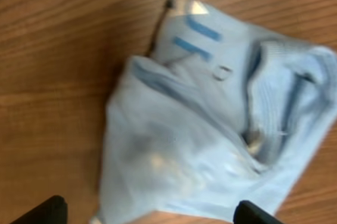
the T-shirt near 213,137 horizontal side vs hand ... right
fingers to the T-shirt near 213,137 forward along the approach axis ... 12 cm
